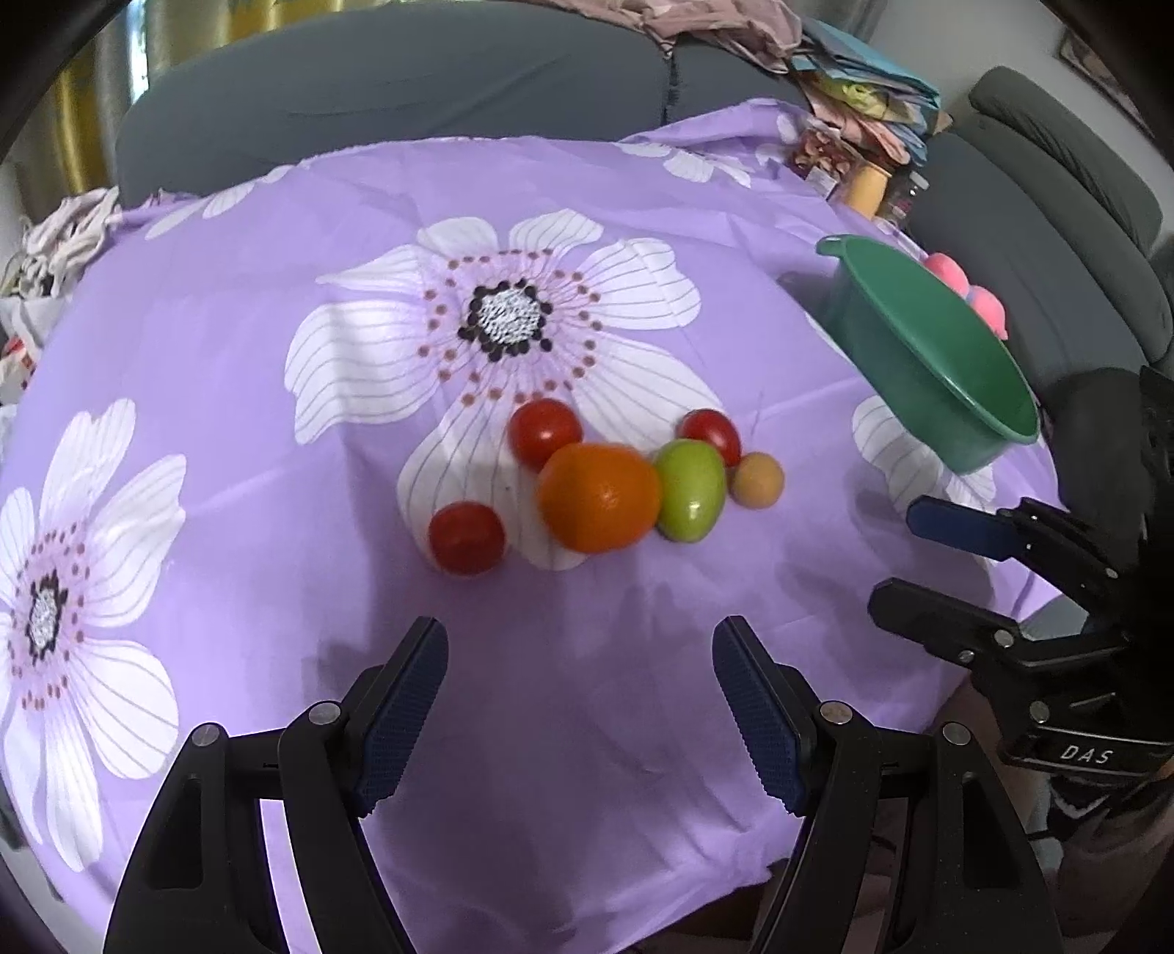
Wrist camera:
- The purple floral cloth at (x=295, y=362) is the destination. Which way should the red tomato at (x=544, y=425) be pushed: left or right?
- Left.
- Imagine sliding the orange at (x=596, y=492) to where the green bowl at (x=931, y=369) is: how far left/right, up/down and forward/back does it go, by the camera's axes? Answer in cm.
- Right 18.3 cm, then up 6.9 cm, then forward 3.3 cm.
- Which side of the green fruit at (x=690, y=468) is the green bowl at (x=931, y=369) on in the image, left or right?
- Right.
